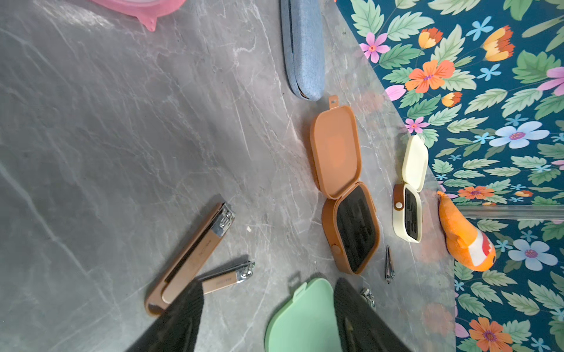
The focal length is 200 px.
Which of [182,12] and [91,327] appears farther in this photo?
[182,12]

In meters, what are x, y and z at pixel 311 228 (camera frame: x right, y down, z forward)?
(0.048, 0.061, 0.247)

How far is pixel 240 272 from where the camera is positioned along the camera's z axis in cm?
17.4

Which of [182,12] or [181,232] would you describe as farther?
[182,12]

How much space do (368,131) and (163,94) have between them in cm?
34.9

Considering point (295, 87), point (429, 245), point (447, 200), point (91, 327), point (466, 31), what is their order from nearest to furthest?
point (91, 327) < point (295, 87) < point (466, 31) < point (429, 245) < point (447, 200)

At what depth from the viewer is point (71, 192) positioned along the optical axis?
0.394 feet

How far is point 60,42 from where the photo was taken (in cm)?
12.5

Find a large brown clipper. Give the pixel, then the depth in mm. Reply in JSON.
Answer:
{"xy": [190, 255], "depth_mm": 150}

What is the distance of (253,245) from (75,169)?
0.14m

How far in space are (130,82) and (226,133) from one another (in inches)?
3.16

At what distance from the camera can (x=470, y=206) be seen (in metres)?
0.72

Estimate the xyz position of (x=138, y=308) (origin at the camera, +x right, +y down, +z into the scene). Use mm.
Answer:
(-91, 84, 134)

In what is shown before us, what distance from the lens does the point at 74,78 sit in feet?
0.42

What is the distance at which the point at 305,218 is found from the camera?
0.797 ft

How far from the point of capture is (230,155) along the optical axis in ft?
0.62

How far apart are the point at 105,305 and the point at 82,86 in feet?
0.44

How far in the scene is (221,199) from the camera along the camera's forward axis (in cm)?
17.9
